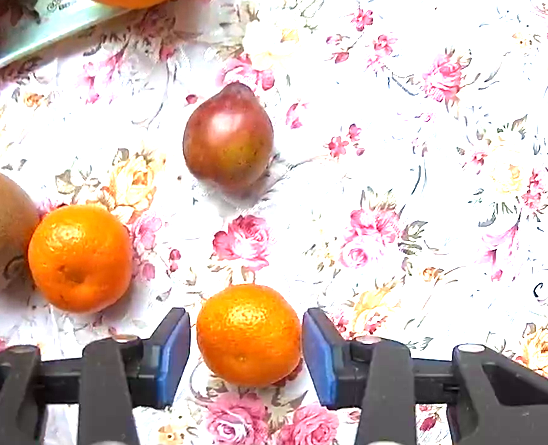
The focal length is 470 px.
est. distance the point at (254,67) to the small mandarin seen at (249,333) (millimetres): 108
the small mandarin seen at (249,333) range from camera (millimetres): 157
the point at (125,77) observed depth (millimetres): 191
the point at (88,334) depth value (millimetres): 185
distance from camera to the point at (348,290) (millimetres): 188
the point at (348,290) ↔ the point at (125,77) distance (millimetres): 131
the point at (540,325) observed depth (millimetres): 190
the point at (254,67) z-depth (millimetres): 191
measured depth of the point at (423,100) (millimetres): 191
